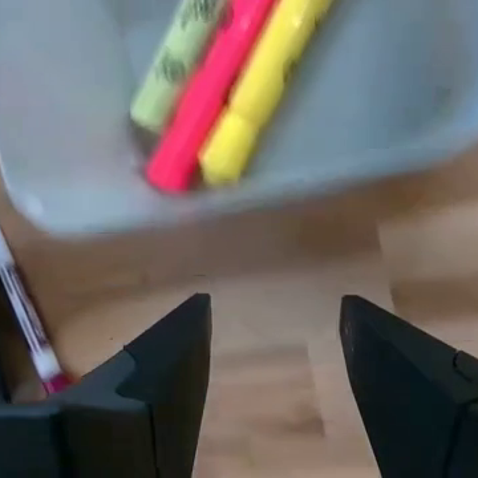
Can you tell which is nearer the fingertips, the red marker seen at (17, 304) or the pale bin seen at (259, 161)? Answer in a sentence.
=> Pretty sure it's the pale bin.
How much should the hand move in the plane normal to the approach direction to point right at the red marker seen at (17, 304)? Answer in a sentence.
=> The gripper should go 132 mm to the left and 54 mm down.
